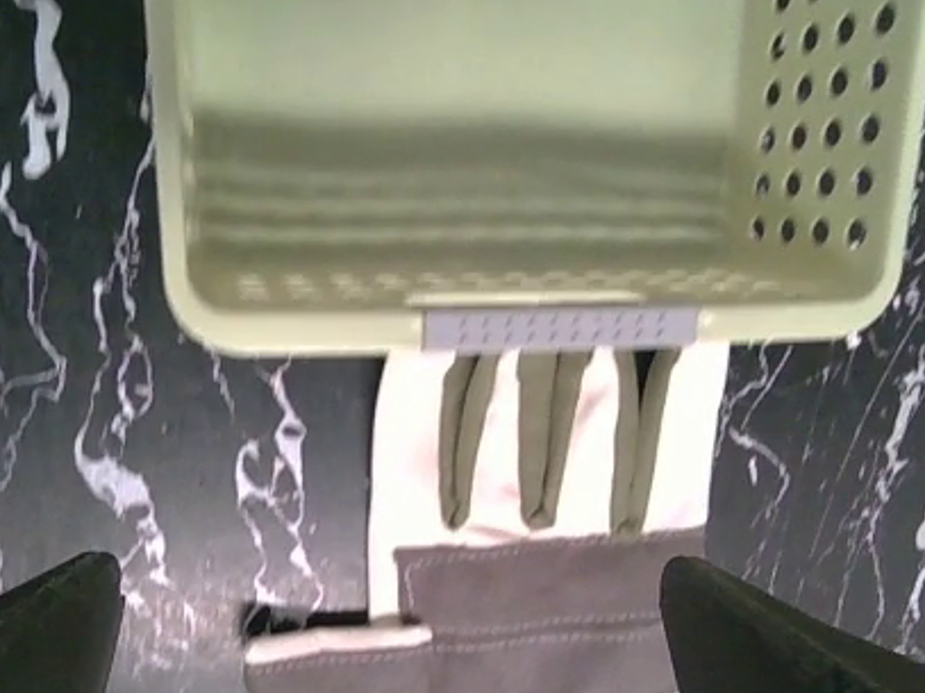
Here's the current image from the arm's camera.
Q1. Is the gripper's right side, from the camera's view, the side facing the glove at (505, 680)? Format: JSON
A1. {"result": "yes"}

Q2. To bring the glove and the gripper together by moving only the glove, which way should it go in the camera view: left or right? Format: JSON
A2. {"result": "left"}

